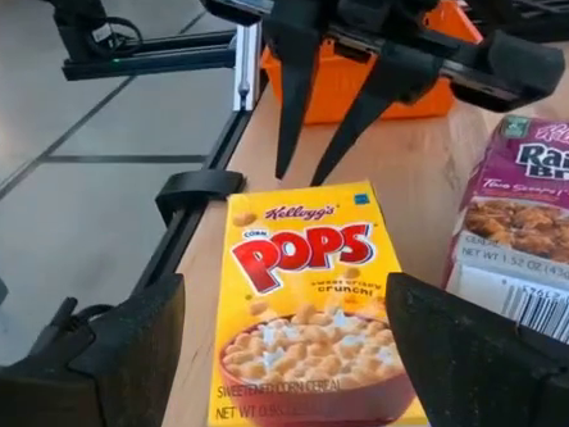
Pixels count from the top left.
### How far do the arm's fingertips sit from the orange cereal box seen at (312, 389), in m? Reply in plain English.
The straight-line distance between the gripper tips and the orange cereal box seen at (312, 389) is 0.040 m.

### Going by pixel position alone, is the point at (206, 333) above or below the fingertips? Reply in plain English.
In the image, the point at (206, 333) is below the fingertips.

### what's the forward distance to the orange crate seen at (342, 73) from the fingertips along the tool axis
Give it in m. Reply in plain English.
The along-axis distance from the fingertips to the orange crate seen at (342, 73) works out to 0.226 m.

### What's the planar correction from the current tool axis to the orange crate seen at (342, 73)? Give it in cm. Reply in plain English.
The alignment correction needed for the orange crate seen at (342, 73) in gripper coordinates is 6.1 cm to the right and 4.9 cm up.

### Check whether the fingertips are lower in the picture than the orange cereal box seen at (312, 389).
No.

